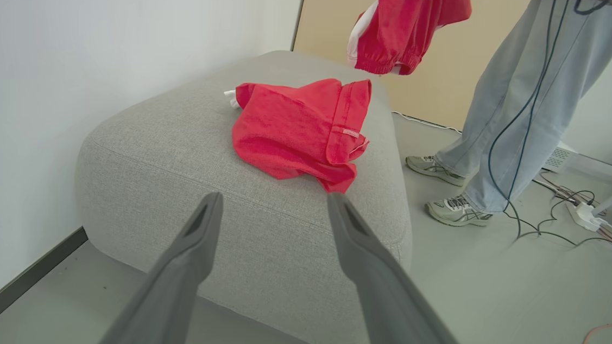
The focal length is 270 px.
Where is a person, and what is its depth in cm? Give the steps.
Position in the image: (519, 84)
Opposite edges: (485, 67), (569, 122)
Apparent size = √((569 − 485)² + (122 − 67)²) = 100 px
True size ≈ 30.1 cm
Depth = focal length × true size ÷ apparent size = 270 × 30.1 ÷ 100 = 81.3 cm
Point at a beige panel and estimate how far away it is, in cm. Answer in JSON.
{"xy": [439, 84], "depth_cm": 156.8}
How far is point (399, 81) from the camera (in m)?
1.609
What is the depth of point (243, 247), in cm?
35.2
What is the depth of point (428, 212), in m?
0.944
